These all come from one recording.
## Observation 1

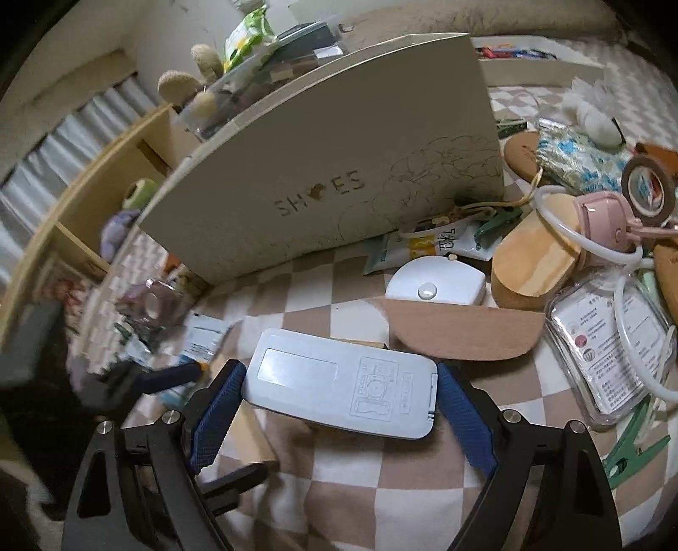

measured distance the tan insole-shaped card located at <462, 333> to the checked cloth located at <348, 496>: 3.8 inches
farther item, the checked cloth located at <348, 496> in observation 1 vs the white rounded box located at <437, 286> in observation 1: the white rounded box
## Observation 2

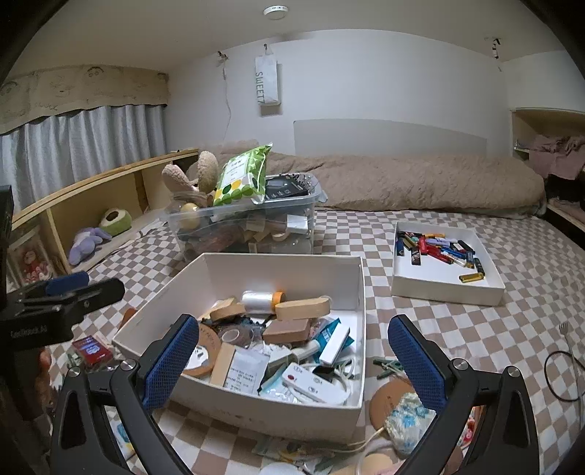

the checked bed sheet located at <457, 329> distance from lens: 12.4 inches
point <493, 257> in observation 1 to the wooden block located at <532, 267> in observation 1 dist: 0.9 inches
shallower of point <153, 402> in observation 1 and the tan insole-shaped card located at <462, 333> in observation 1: the tan insole-shaped card located at <462, 333> in observation 1
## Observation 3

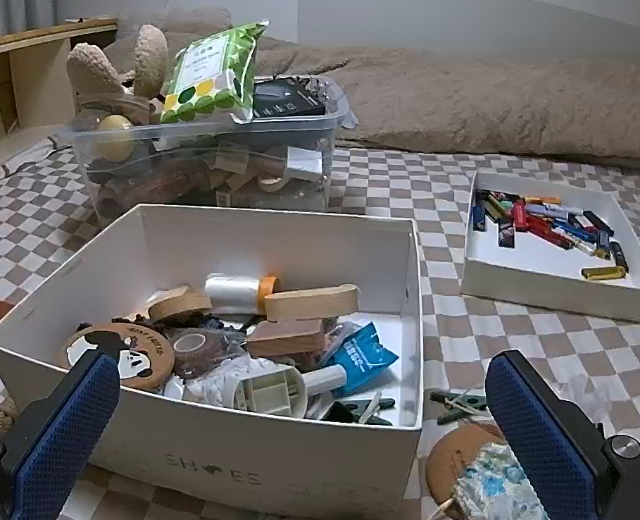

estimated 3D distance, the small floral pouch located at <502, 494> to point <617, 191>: 31.3 inches
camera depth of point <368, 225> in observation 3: 16.9 inches
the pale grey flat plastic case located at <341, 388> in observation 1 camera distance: 3.9 inches
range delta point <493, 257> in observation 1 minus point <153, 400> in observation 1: -3.5 inches
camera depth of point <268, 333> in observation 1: 4.5 inches
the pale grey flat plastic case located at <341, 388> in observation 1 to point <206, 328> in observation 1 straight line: 7.3 inches
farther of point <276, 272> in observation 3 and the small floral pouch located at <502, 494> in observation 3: point <276, 272> in observation 3
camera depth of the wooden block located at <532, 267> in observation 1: 4.1 inches
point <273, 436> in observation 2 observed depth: 7.9 inches
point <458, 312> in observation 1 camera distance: 4.4 inches
